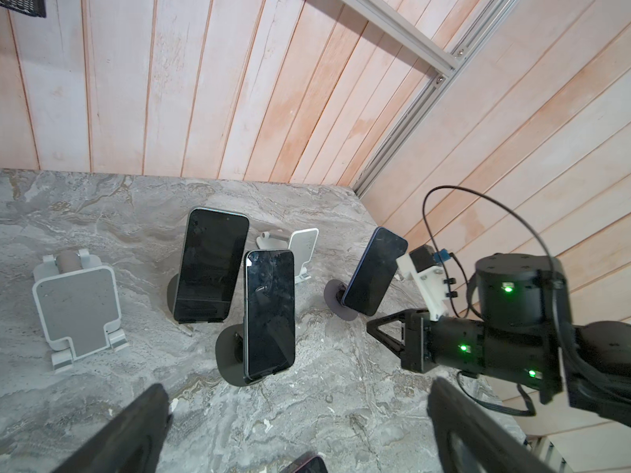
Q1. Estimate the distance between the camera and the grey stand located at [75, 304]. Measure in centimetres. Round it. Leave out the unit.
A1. 26

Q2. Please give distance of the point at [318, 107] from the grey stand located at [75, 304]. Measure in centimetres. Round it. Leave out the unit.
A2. 54

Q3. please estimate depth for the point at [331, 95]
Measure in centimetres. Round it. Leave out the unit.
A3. 59

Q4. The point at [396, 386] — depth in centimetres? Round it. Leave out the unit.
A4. 48

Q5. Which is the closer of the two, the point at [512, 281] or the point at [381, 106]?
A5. point at [512, 281]

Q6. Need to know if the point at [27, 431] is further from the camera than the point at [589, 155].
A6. no

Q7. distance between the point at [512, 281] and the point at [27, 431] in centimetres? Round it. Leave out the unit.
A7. 48

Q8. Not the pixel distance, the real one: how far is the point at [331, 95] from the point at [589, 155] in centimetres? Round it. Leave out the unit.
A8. 51

